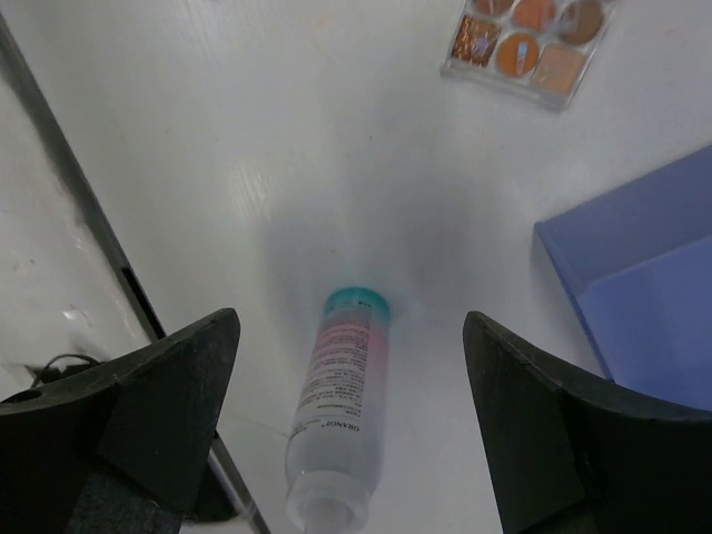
Query: Relative to my gripper, is the brown-gold palette @ column 530, row 49 on the left or the right?
1: left
2: right
Result: 2
Query: tool tip to the white bottle @ column 335, row 450, distance please
1: 29.5 cm
2: 62.5 cm
3: 13.9 cm
4: 6.6 cm
Result: 4
Query: Work out how far the brown-gold palette @ column 530, row 49 is from the camera's viewpoint.
1: 14.0 cm
2: 20.6 cm
3: 9.5 cm
4: 30.3 cm
Result: 2
